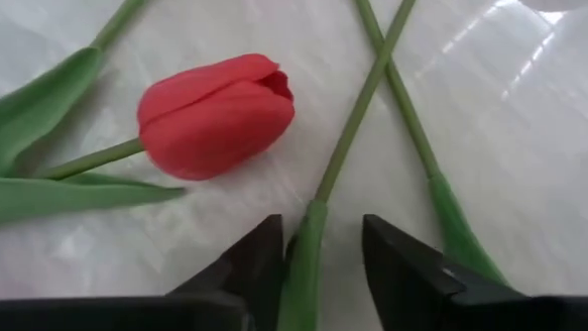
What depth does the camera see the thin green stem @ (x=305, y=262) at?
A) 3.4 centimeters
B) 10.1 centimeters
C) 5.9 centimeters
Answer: B
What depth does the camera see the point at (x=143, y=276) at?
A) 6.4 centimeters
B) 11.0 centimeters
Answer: B
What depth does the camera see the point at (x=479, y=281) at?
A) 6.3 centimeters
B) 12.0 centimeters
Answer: A
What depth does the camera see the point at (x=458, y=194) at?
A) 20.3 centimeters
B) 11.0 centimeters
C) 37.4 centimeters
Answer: B
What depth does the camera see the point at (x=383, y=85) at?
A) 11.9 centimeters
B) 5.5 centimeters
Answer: A
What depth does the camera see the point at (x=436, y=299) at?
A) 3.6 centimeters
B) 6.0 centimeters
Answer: B
